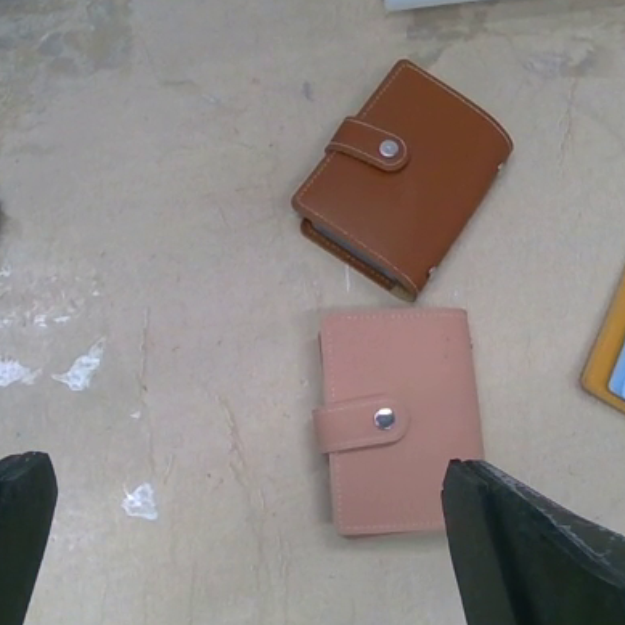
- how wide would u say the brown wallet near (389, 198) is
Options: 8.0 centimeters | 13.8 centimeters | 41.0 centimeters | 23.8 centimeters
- 8.0 centimeters
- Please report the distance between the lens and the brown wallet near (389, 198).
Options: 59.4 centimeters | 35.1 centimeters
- 35.1 centimeters
